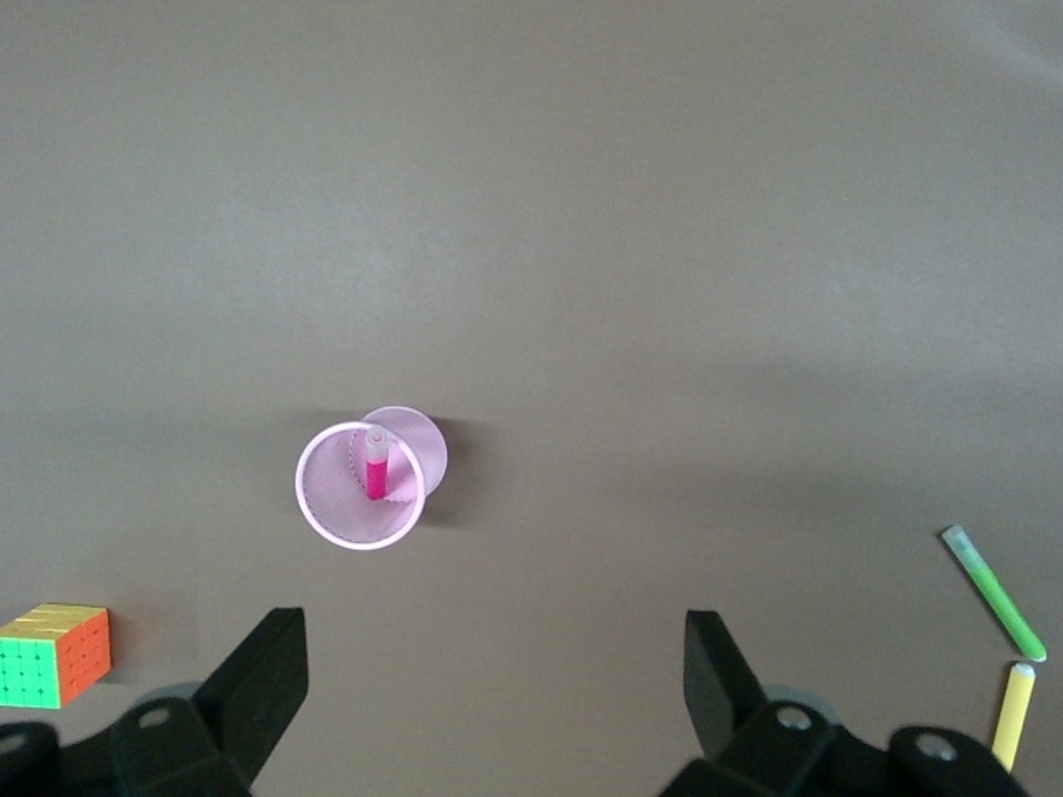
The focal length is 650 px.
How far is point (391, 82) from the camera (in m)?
0.488
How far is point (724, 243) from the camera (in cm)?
49.2
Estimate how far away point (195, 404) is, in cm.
53.5
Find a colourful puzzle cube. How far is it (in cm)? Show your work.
Position in the image: (53, 653)
Edge pixels: (56, 605), (56, 708)
Apparent size = 708 - 605 = 103 px
Real size ≈ 8.7 cm
Distance from the camera = focal length * real size / apparent size = 650 * 8.7 / 103 = 54.9 cm
